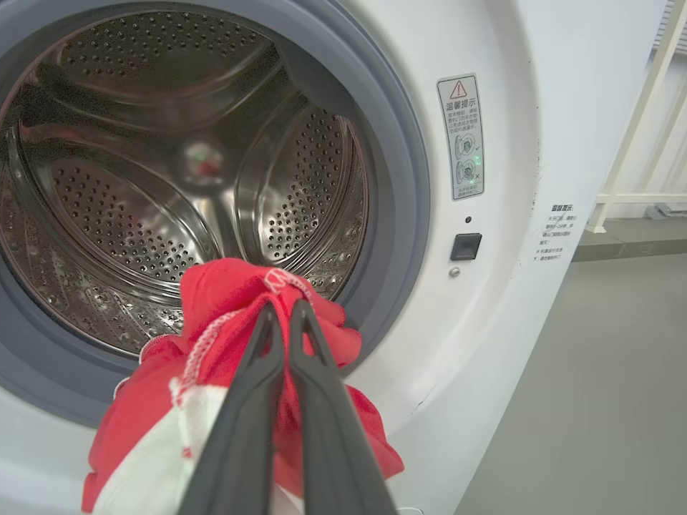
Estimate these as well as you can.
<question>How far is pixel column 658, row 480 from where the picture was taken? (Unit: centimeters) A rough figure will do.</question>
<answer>60 centimeters</answer>
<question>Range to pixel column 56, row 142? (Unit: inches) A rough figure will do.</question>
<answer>15 inches</answer>
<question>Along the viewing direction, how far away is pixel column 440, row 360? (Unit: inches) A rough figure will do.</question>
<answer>13 inches</answer>
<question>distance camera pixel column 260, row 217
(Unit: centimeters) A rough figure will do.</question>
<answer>56 centimeters</answer>
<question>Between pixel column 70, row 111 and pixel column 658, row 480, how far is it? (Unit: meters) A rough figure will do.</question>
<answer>1.02 meters</answer>
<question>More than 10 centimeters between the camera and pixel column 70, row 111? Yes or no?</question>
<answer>yes</answer>
